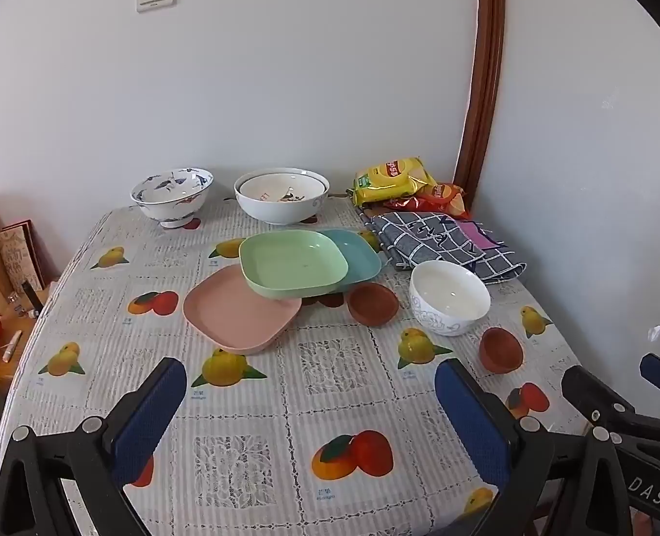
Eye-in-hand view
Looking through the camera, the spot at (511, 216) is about 66.3 cm away.
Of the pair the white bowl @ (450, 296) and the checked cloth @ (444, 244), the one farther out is the checked cloth.
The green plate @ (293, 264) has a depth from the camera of 44.2 cm.
